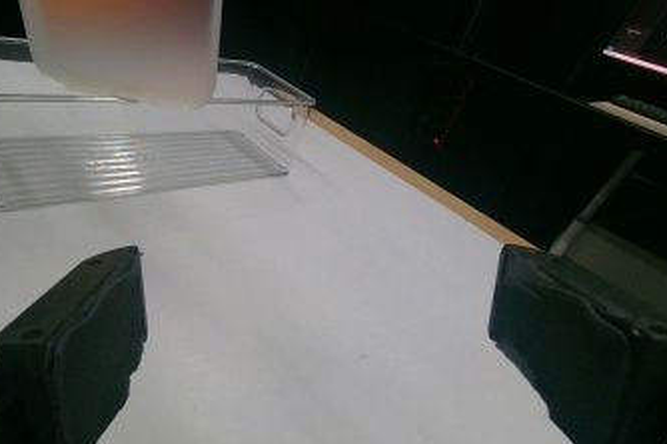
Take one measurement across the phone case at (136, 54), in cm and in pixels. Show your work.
Real span ≈ 7.6 cm
Edges: (30, 54), (218, 54)
Apparent span = 218 - 30 = 188 px
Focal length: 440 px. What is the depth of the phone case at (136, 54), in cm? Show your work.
Depth = focal length × real span / apparent span = 440 × 7.6 / 188 = 17.8 cm
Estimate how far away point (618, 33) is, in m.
1.288
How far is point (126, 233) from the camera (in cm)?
28.1
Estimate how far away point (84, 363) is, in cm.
6.4
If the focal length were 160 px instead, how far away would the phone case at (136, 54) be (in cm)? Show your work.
Depth = focal length × real span / apparent span = 160 × 7.6 / 188 = 6.5 cm
